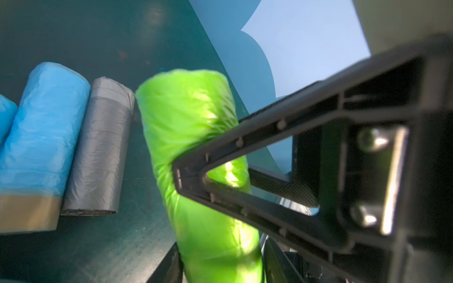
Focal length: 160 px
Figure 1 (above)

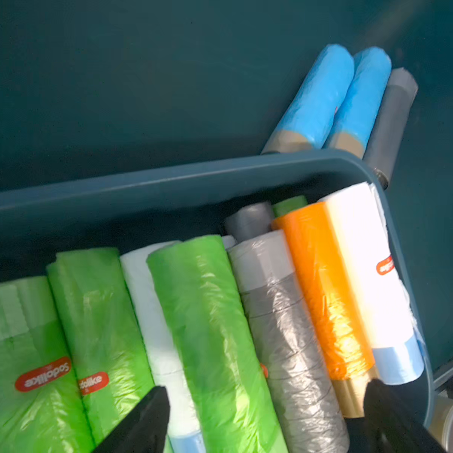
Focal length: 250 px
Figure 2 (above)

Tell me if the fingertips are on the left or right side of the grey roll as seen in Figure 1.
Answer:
right
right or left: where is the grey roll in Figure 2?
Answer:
right
